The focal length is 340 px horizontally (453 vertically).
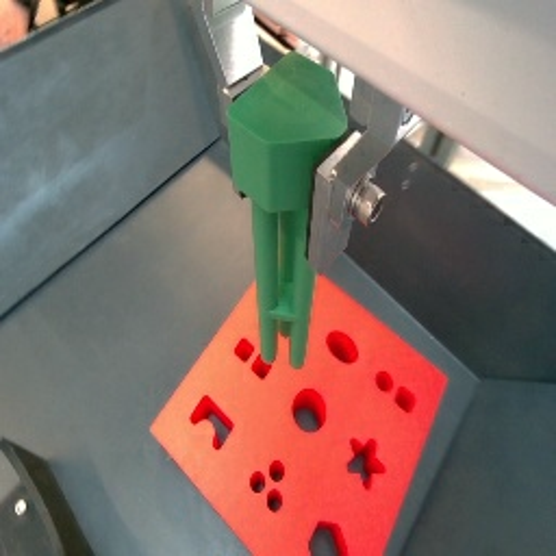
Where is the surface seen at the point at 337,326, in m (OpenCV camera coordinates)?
(0.077, 0.043, 0.397)

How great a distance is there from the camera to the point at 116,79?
50.7cm

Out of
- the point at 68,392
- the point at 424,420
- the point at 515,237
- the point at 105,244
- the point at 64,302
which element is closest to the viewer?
the point at 515,237

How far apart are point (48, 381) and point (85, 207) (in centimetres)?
18.9

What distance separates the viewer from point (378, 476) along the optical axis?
33.0 cm

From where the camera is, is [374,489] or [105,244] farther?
[105,244]

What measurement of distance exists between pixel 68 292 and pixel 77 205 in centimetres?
9.5

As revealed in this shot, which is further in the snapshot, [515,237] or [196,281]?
[196,281]

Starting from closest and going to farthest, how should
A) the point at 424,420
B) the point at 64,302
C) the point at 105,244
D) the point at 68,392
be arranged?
the point at 424,420 < the point at 68,392 < the point at 64,302 < the point at 105,244

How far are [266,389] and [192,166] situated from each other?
13.21 inches

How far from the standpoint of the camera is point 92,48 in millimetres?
487

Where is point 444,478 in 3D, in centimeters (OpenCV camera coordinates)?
(18.7, 16.4, 36.5)

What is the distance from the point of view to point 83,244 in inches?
19.27

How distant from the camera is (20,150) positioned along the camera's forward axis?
450 millimetres

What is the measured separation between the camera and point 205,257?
494 mm

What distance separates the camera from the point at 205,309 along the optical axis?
0.458m

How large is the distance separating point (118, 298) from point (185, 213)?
0.139 m

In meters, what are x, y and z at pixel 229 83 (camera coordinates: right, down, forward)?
(-0.017, -0.058, 0.134)

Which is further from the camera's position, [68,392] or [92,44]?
[92,44]

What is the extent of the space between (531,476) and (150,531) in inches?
14.84

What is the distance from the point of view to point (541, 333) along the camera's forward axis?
13.57 inches

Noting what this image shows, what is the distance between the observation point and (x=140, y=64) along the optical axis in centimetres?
52.1

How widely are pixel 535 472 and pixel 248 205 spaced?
42.4cm
